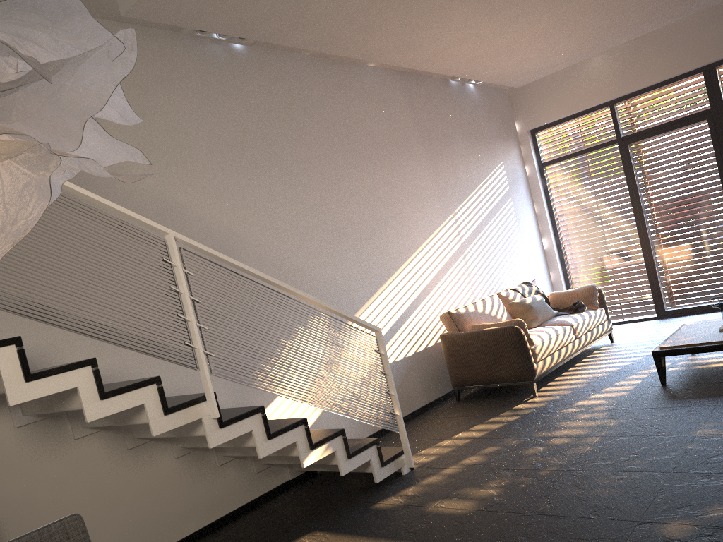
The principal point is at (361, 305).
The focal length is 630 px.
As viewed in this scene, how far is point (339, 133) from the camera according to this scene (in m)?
5.90

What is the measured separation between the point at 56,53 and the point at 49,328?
3.11 m

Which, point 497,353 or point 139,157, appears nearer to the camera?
point 139,157

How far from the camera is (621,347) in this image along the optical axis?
22.9 feet

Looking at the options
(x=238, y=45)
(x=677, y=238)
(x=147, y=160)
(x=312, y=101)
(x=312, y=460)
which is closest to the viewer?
(x=147, y=160)

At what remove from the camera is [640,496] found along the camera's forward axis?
3202mm

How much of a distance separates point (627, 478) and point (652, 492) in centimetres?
24

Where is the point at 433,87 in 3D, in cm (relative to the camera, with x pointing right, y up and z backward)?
(85, 255, -732)

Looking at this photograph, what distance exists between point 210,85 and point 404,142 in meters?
2.47

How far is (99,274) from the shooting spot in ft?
9.64

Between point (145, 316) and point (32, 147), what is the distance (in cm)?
224

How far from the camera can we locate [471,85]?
802 centimetres

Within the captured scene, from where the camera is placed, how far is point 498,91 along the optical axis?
338 inches

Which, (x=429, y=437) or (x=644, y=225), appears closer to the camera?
(x=429, y=437)

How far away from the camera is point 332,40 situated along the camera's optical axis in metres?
5.23

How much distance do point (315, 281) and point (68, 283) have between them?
270 cm

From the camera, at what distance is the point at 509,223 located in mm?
8213

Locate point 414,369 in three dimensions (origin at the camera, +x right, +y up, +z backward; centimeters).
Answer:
(52, -63, -619)

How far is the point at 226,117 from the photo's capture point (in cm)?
491

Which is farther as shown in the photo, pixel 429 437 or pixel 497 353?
pixel 497 353

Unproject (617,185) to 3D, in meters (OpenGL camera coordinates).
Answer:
(3.39, 1.58, -8.28)

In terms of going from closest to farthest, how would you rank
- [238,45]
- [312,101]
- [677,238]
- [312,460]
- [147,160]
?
[147,160], [312,460], [238,45], [312,101], [677,238]

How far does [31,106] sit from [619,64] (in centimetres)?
833
